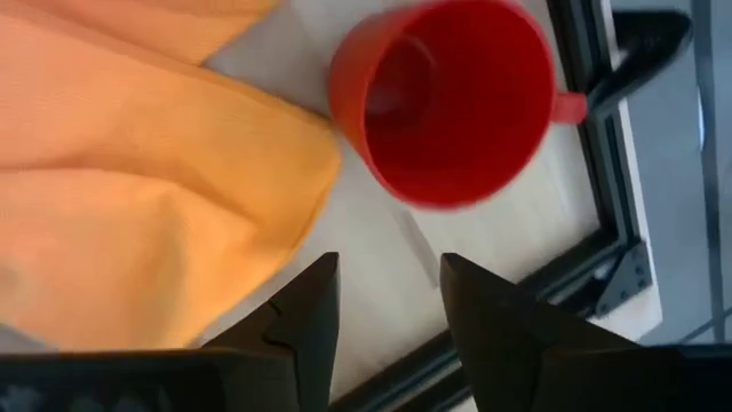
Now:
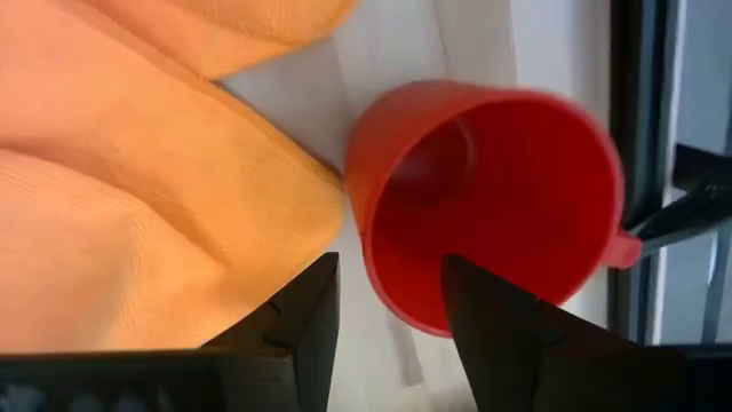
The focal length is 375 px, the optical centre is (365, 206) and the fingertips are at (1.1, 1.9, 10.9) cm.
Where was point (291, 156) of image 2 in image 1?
[281, 113]
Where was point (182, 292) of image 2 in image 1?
[227, 251]
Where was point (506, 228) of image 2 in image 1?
[478, 120]
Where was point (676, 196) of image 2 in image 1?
[621, 57]
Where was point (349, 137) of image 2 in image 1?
[326, 82]
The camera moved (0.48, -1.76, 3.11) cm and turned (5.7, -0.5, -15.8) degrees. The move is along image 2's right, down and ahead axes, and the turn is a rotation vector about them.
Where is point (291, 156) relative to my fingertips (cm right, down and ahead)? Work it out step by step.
In image 1: (281, 113)
Lens distortion: small
With the camera's turn undone = (281, 113) rotated by (-5.7, 0.5, 15.8) degrees = (309, 133)
Parallax in y = 133 - 156 = -23 px
Pixels from centre = 133 - 206 = -73 px
Depth = (focal length * move down - pixels from centre * move ahead) / parallax = (375 * (-1.76) - (-73) * 3.11) / (-23) = (-660 - (-227.03)) / (-23) = -432.97 / (-23) = 18.8 cm
Right of the camera = (x - centre x) * depth / focal length = (291 - 365) * 18.8 / 375 = -3.7 cm
Down from the camera = (y - centre y) * depth / focal length = (156 - 206) * 18.8 / 375 = -2.5 cm
Offset = (right, down, depth) - fingertips = (-3.7, -2.5, 18.8) - (1.1, 1.9, 10.9) = (-4.8, -4.4, 7.9) cm
Between the fingers? no
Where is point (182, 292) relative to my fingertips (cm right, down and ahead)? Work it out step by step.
In image 1: (227, 251)
Lens distortion: small
With the camera's turn undone = (227, 251) rotated by (-5.7, 0.5, 15.8) degrees = (217, 249)
Parallax in y = 249 - 292 = -43 px
Pixels from centre = 249 - 206 = 43 px
Depth = (focal length * move down - pixels from centre * move ahead) / parallax = (375 * (-1.76) - 43 * 3.11) / (-43) = (-660 - 133.73) / (-43) = -793.73 / (-43) = 18.5 cm
Right of the camera = (x - centre x) * depth / focal length = (182 - 365) * 18.5 / 375 = -9.0 cm
Down from the camera = (y - centre y) * depth / focal length = (292 - 206) * 18.5 / 375 = 4.2 cm
Offset = (right, down, depth) - fingertips = (-9.0, 4.2, 18.5) - (1.1, 1.9, 10.9) = (-10.1, 2.3, 7.6) cm
Between the fingers? no
